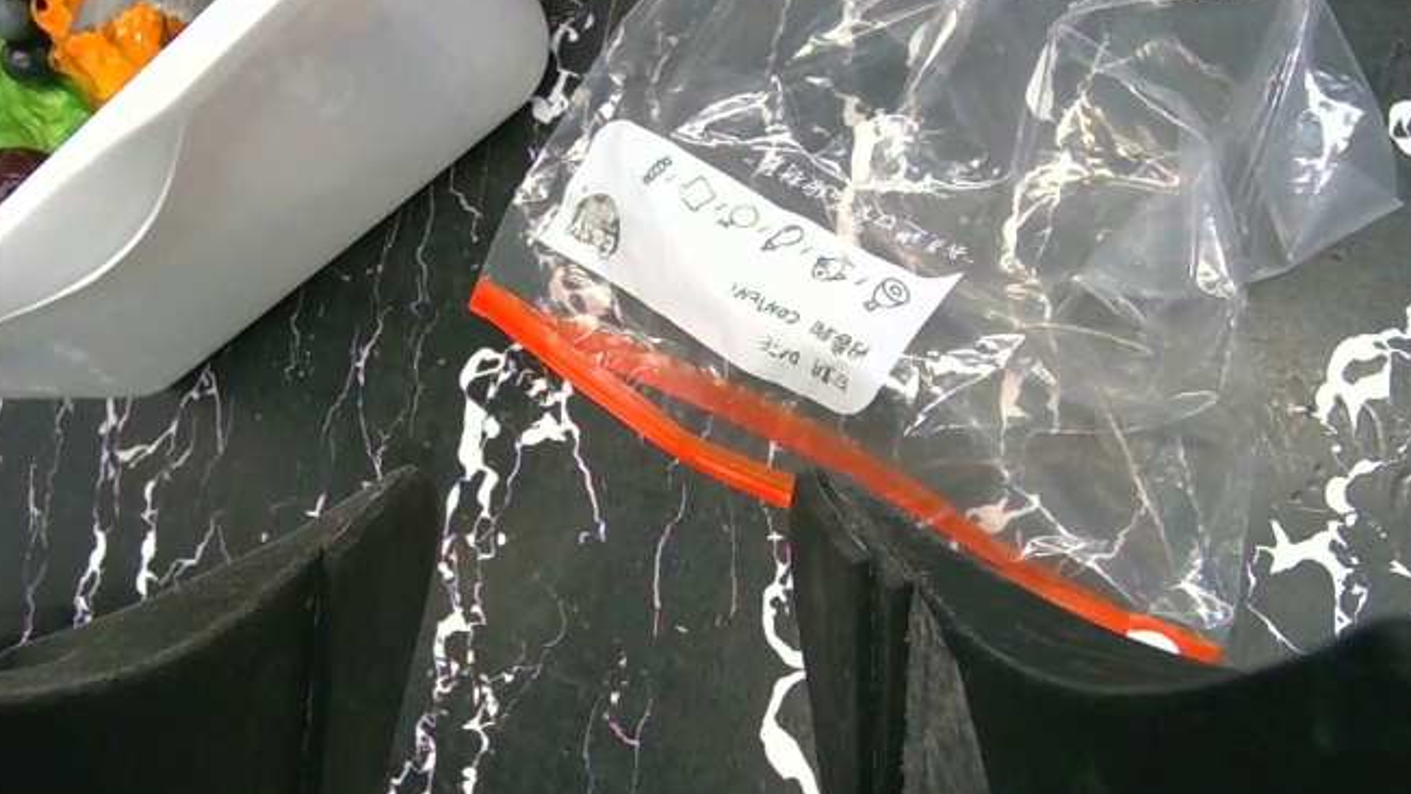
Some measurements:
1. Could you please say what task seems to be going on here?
The gripper seems to be handling the opening of a clear zip bag, perhaps to open or close it.
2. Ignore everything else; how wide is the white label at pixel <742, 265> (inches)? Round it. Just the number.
2
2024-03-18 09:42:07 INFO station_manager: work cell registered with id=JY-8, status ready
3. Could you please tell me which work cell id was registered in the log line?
JY-8
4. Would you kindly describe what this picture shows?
Two dark gripper fingers reach over a black, white-veined surface where a clear plastic bag with an orange zip strip and a white label lies beside a whitish container of colourful items.
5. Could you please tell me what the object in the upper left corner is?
It is a whitish plastic container with colourful items inside.
